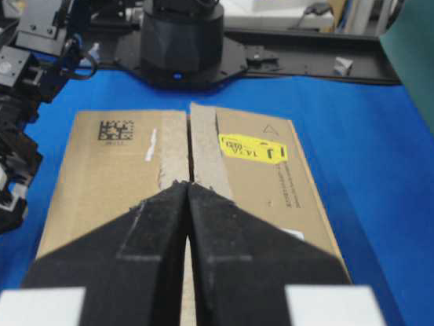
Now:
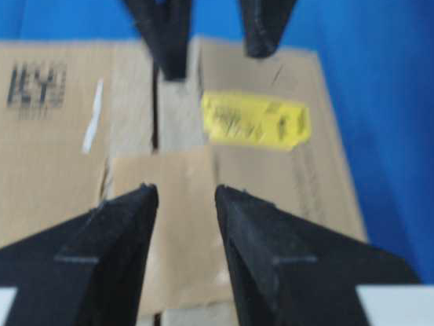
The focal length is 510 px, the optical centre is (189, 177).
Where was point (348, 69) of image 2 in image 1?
[323, 152]
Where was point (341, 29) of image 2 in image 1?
[318, 129]
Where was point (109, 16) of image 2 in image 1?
hidden
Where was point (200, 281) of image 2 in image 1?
hidden
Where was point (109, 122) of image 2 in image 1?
[161, 147]
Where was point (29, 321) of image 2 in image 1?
on the gripper
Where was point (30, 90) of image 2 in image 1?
[111, 132]
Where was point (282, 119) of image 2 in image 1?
[270, 149]
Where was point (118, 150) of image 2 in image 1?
[167, 160]
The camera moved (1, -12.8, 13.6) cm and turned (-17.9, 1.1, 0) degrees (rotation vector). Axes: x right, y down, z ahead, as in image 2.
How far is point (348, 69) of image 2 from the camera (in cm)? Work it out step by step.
Match in image 1: (323, 152)
Lens distortion: small
Corrected for the turn = (323, 152) rotated by (17.9, -1.1, 0) degrees = (321, -15)
Parallax in y = -15 - 69 = -84 px
Pixels from centre = -15 - 177 = -192 px
Depth = (focal length · move down - pixels from centre · move ahead) / parallax = (510 · (-12.8) - (-192) · 13.6) / (-84) = (-6528 - (-2611.2)) / (-84) = -3916.8 / (-84) = 46.6 cm
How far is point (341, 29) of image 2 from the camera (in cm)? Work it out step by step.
Match in image 1: (318, 129)
Lens distortion: small
Corrected for the turn = (318, 129) rotated by (17.9, -1.1, 0) degrees = (318, -42)
Parallax in y = -42 - 29 = -71 px
Pixels from centre = -42 - 177 = -219 px
Depth = (focal length · move down - pixels from centre · move ahead) / parallax = (510 · (-12.8) - (-219) · 13.6) / (-71) = (-6528 - (-2978.4)) / (-71) = -3549.6 / (-71) = 50.0 cm
